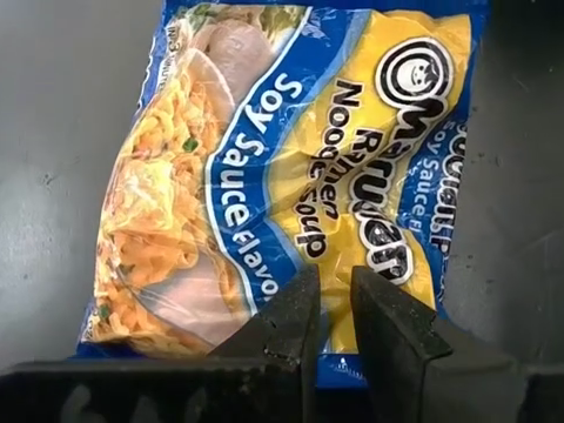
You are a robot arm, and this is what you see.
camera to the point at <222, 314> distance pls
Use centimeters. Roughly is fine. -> 10 centimeters.
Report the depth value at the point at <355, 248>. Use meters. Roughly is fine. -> 0.11 meters.
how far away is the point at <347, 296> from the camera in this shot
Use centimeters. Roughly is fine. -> 11 centimeters.
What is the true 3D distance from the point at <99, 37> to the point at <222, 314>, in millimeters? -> 155 millimeters.
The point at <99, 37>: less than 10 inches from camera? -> Yes.
